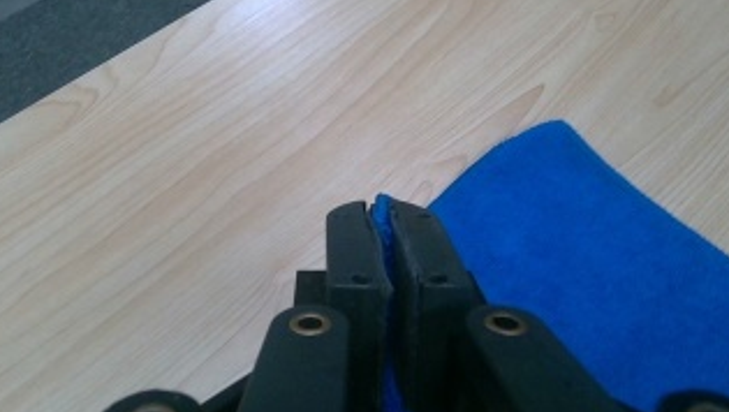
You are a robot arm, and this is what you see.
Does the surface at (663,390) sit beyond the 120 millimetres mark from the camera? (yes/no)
yes
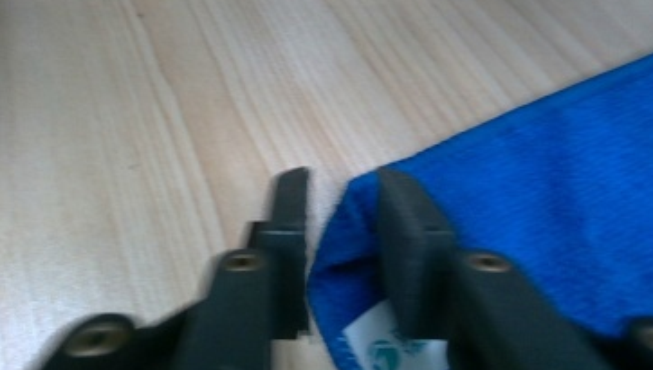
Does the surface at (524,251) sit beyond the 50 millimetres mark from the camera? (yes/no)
yes
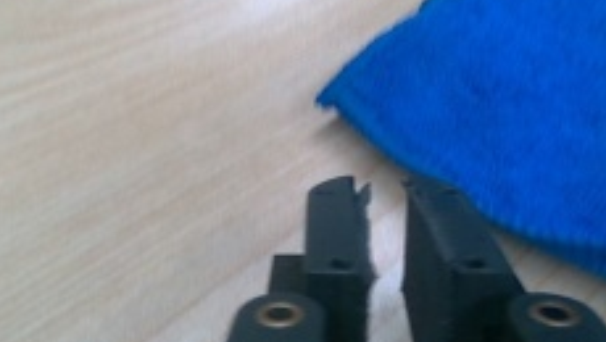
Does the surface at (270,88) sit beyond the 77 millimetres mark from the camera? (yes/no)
yes
